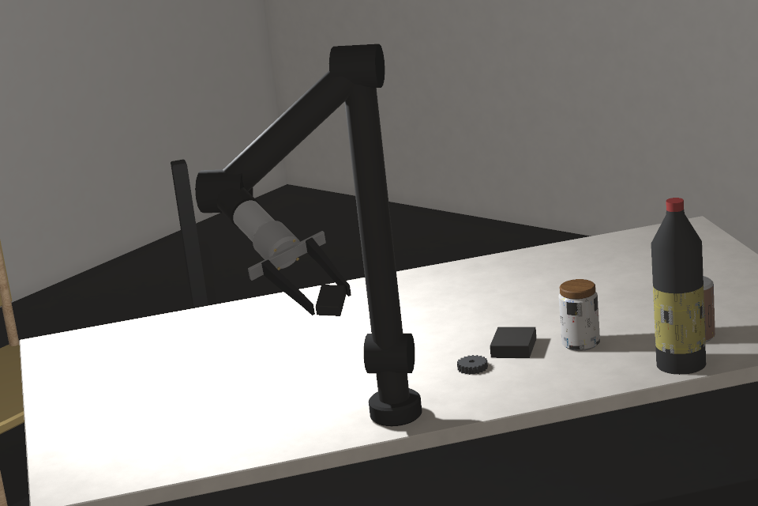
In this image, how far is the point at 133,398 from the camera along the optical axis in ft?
9.70

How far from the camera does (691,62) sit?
5641 mm

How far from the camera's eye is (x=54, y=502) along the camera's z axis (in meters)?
2.60

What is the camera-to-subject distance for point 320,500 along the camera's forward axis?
4425mm

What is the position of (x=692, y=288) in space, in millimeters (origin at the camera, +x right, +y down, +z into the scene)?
(545, 63, 2759)

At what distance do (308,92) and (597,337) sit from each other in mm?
778

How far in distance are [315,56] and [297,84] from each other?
18.7 centimetres

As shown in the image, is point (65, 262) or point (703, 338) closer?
point (703, 338)

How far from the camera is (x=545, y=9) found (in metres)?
5.98

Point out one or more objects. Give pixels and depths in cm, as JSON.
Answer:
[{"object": "bottle", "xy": [678, 293], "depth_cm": 275.9}, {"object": "jar", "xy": [579, 315], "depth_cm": 291.9}]

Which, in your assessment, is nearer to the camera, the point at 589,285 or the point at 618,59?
the point at 589,285

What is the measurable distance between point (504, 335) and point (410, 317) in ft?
0.87

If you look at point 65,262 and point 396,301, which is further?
point 65,262

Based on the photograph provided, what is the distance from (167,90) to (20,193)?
2.725 ft

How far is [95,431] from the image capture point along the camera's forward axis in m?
2.84

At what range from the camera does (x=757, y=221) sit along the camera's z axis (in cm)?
567.7

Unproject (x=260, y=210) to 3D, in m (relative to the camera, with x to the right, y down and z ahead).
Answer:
(-0.187, -0.066, 2.495)

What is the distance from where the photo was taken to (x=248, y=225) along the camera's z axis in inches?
97.71
